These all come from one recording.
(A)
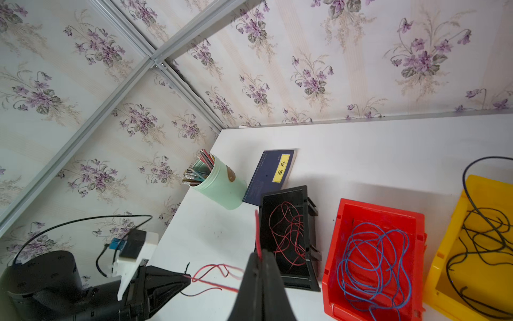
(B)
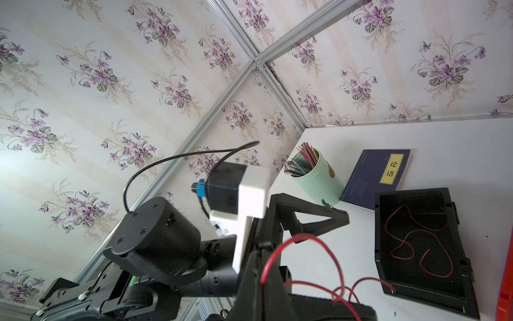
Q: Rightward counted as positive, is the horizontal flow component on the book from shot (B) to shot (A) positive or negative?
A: negative
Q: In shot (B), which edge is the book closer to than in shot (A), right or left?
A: right
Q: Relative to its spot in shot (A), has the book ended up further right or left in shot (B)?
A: right
